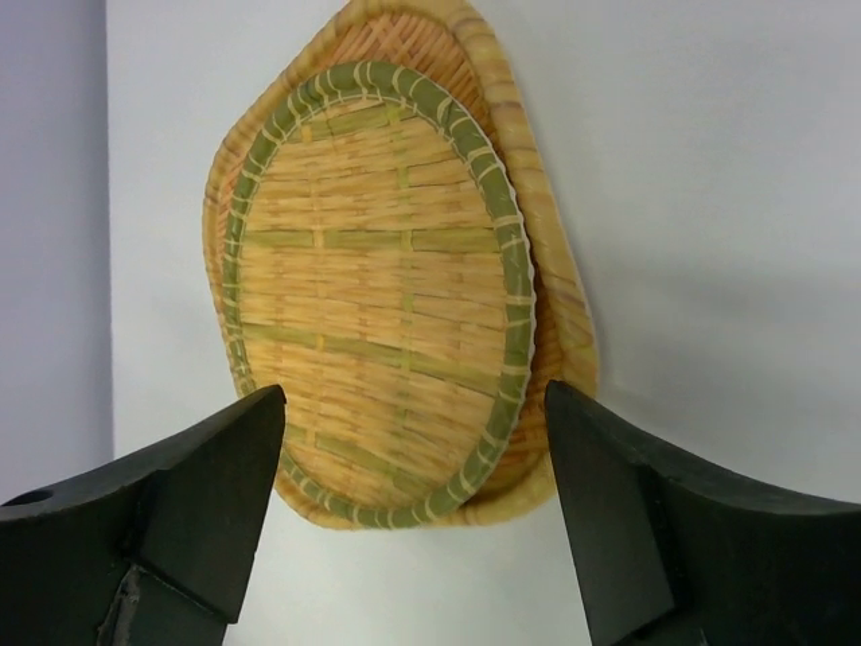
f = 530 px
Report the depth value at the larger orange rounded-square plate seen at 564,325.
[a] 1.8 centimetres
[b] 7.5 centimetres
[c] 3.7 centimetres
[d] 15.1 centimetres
d

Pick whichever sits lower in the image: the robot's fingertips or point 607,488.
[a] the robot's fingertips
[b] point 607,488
b

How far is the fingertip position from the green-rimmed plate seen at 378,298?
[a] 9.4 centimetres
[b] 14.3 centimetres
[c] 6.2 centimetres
c

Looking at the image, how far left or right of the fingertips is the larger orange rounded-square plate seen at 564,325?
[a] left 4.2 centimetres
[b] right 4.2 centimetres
b

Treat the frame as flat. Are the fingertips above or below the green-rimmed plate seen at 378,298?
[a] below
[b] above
a

